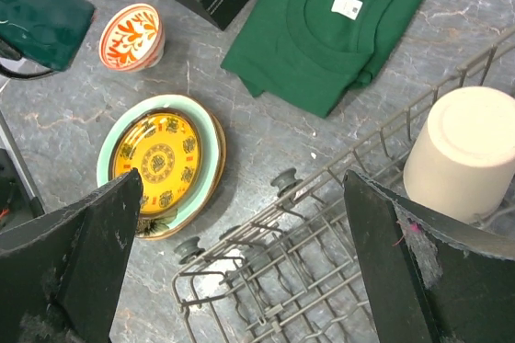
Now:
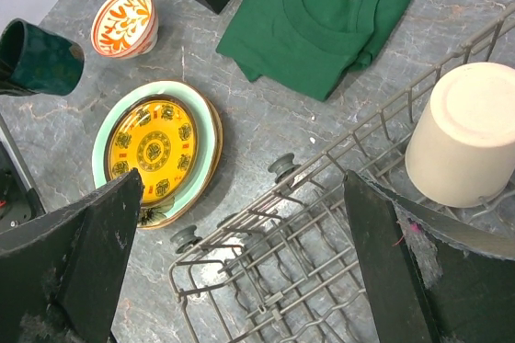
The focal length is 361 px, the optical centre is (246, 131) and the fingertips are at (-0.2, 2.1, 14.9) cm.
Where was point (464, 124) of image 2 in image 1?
[459, 145]
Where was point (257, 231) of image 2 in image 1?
[259, 243]
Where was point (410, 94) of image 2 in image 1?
[409, 113]
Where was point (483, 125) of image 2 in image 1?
[477, 146]
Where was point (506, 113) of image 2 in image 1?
[499, 135]
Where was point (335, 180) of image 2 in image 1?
[335, 195]
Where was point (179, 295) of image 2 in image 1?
[182, 305]
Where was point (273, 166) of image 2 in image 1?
[276, 181]
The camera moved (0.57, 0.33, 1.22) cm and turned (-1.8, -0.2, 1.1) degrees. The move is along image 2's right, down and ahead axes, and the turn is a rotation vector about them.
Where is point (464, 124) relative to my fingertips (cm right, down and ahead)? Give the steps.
Same point in image 1: (459, 145)
Lens distortion: small
Without the rotation = (459, 145) rotated by (1.8, 0.2, -1.1) degrees = (461, 130)
Shift in y = 130 − 124 = 6 px, too small to triangulate
Depth by eye ≈ 23.1 cm
Right of the camera ≈ 14.1 cm
Down from the camera ≈ -0.4 cm
From the fingertips = (right, down, depth) − fingertips = (14.1, -0.4, 23.1) − (-0.2, 2.1, 14.9) = (14.3, -2.5, 8.2) cm
Would closing now pinch that exact spot? no
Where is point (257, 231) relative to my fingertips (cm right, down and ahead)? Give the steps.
Same point in image 1: (259, 243)
Lens distortion: small
Without the rotation = (259, 243) rotated by (1.8, 0.2, -1.1) degrees = (262, 230)
Shift in x = 262 − 257 = 5 px, too small to triangulate
Depth by eye ≈ 40.3 cm
Right of the camera = (x − centre x) × depth / focal length = (257 − 246) × 40.3 / 361 = 1.2 cm
Down from the camera = (y − centre y) × depth / focal length = (231 − 131) × 40.3 / 361 = 11.2 cm
From the fingertips = (right, down, depth) − fingertips = (1.2, 11.2, 40.3) − (-0.2, 2.1, 14.9) = (1.4, 9.1, 25.4) cm
Would closing now pinch that exact spot? no
